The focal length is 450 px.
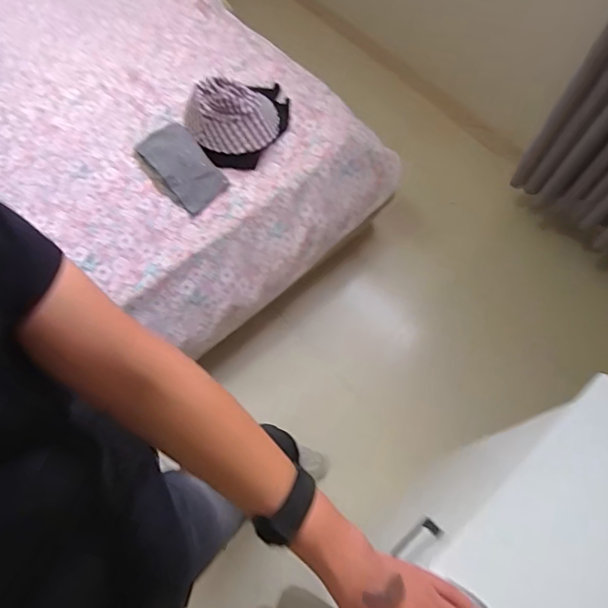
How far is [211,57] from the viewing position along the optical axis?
1565mm

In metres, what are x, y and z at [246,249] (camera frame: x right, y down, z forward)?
(-0.169, -0.162, 1.337)

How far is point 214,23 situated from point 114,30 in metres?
0.355

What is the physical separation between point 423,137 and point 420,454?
1382 millimetres

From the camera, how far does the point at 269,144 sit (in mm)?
1374

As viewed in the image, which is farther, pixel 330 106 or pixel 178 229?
pixel 330 106

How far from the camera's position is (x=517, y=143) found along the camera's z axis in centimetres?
183.8

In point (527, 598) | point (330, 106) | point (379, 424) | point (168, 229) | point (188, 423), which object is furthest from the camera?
point (379, 424)

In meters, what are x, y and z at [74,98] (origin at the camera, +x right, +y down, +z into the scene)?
(-0.750, -0.674, 1.480)

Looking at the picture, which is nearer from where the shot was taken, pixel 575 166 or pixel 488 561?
pixel 488 561

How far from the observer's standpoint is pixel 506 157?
1881mm

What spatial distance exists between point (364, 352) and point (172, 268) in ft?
2.849

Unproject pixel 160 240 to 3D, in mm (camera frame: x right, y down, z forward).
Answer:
(-401, -177, 1269)

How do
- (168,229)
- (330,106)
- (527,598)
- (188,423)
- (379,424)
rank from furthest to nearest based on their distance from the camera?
(379,424) > (330,106) > (168,229) > (527,598) > (188,423)

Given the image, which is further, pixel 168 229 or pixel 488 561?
pixel 168 229

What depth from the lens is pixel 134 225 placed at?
1.275m

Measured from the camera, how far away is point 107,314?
0.338m

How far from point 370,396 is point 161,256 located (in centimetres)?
93.4

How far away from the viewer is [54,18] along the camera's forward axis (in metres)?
1.674

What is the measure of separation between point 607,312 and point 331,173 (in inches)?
43.92

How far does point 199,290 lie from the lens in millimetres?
1297

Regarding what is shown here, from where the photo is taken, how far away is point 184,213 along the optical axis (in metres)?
1.303

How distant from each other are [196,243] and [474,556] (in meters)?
1.005
